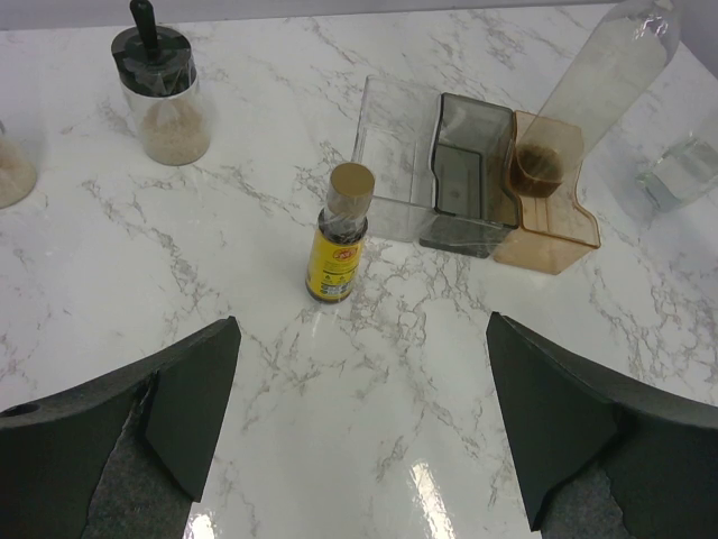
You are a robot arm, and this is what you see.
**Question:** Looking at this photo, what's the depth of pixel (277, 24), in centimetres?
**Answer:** 57.1cm from the camera.

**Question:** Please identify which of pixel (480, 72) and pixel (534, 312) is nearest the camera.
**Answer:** Pixel (534, 312) is nearer.

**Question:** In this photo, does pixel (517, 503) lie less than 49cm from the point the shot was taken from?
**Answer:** Yes

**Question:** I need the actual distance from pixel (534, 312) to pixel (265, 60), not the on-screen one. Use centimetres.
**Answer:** About 42.9cm.

